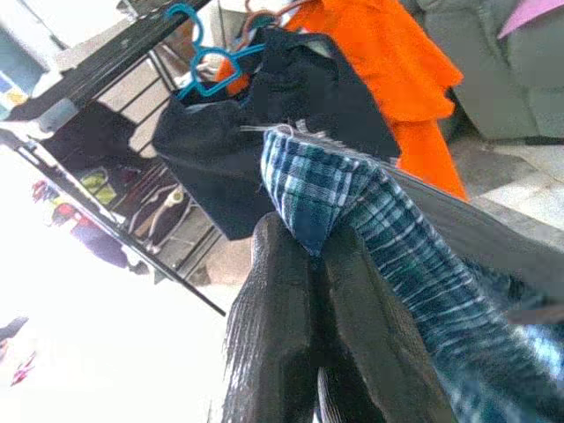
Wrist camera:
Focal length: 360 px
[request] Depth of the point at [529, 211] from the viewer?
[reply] 93.0 centimeters
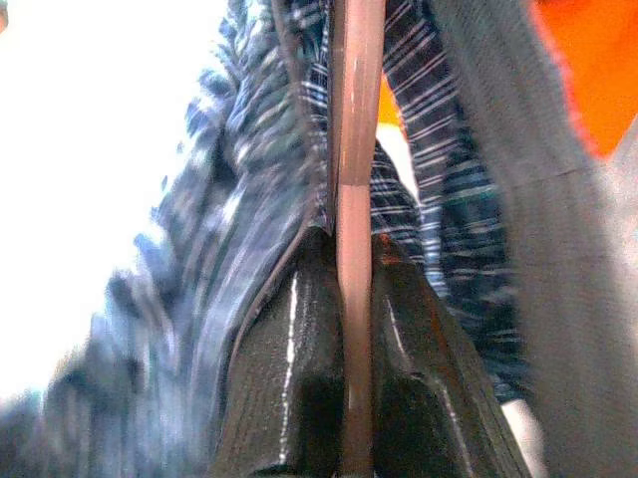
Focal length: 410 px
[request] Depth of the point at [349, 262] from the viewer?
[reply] 7.3 centimeters
